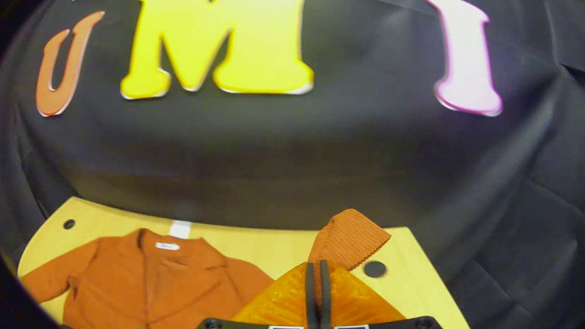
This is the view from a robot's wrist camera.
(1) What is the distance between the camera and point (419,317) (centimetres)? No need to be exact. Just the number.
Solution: 6
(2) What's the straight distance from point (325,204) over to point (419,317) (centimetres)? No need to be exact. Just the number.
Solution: 42
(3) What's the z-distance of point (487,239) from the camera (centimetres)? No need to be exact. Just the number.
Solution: 48
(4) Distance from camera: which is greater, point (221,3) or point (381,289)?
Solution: point (381,289)
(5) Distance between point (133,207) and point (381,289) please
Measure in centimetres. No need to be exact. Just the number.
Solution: 66
